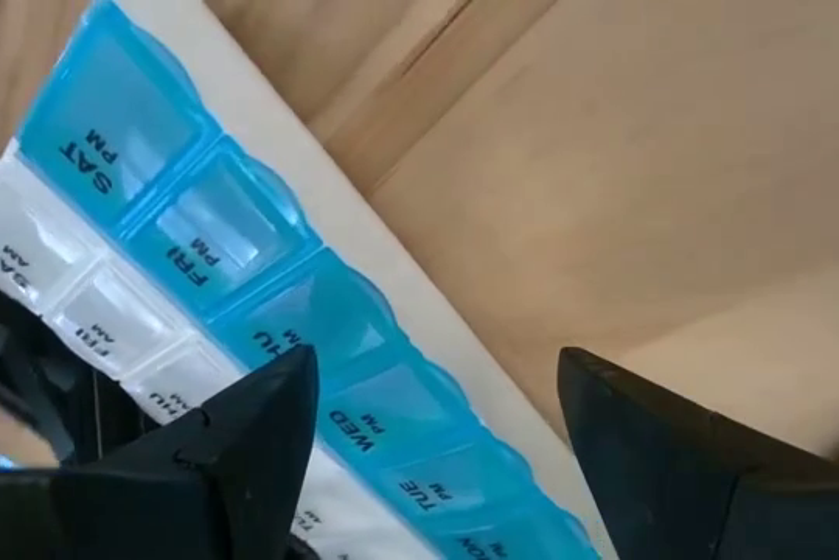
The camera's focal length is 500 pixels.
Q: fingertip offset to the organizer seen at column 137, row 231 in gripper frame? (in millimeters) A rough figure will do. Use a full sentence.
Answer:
The TCP reaches the organizer after a tool-frame translation of 66 mm left, 30 mm up and 7 mm forward.
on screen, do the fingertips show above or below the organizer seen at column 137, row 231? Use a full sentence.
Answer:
The fingertips appear below the organizer seen at column 137, row 231 in the 2D image.
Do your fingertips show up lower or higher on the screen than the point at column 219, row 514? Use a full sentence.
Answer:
The fingertips are higher in the picture.
